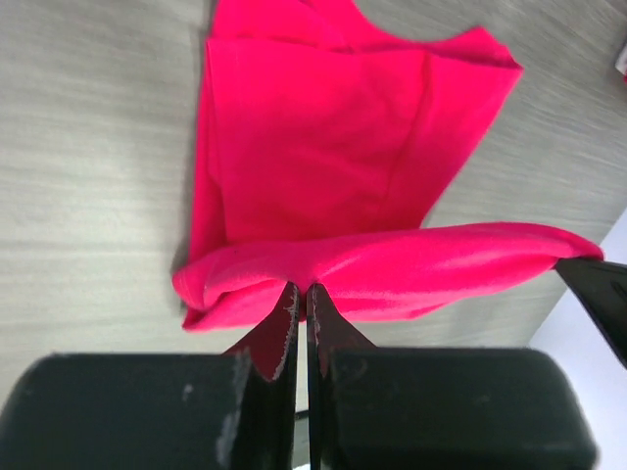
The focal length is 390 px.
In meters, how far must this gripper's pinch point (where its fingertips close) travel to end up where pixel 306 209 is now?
0.15

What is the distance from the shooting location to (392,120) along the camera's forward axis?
0.29 meters

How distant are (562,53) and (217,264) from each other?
1.188ft

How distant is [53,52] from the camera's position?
0.607ft

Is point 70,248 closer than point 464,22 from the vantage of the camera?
Yes

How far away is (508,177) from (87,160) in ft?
1.29

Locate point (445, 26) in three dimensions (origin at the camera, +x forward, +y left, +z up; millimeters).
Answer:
(279, -96, 154)

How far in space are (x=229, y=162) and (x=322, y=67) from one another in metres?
0.09

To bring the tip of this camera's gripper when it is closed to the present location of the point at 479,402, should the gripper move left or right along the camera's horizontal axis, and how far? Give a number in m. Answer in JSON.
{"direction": "right", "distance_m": 0.017}

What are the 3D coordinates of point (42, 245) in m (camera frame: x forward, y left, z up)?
(0.229, 0.164, -0.005)

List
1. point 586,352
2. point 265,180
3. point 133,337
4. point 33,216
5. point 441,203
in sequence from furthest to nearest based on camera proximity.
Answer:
1. point 586,352
2. point 441,203
3. point 133,337
4. point 265,180
5. point 33,216

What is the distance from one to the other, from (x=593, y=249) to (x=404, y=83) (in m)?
0.17

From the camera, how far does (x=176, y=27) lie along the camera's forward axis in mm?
203

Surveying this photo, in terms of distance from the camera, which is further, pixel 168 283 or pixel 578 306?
pixel 578 306

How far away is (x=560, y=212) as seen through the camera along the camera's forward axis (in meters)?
0.51

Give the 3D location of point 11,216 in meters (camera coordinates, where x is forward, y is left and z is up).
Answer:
(0.213, 0.170, 0.011)

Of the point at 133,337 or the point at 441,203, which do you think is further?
the point at 441,203

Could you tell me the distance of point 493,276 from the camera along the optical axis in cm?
23.2

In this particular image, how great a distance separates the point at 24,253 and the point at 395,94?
0.869 ft

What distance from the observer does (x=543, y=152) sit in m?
0.42

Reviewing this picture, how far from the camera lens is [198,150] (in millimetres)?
241

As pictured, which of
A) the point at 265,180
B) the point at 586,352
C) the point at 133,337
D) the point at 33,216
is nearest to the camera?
the point at 33,216

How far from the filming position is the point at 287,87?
0.24 meters

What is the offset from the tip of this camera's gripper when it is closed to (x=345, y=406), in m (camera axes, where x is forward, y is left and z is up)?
(-0.109, -0.007, 0.001)

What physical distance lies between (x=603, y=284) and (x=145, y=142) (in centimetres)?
30.4

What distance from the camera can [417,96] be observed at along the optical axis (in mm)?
292

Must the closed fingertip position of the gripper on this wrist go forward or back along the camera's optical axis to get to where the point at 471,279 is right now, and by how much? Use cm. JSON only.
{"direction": "forward", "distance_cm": 7.3}
